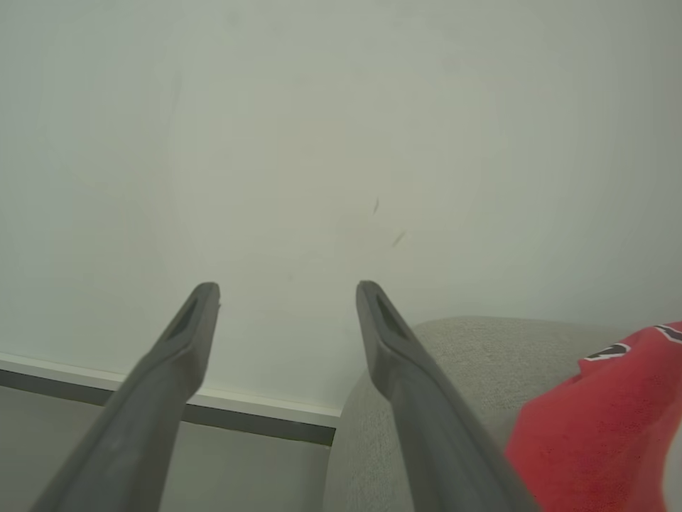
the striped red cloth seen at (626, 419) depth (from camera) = 12.8 centimetres
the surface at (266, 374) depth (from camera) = 46.5 centimetres
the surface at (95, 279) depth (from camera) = 41.4 centimetres
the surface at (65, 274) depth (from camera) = 41.0 centimetres
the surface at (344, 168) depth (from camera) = 38.1 centimetres
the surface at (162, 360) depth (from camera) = 7.4 centimetres
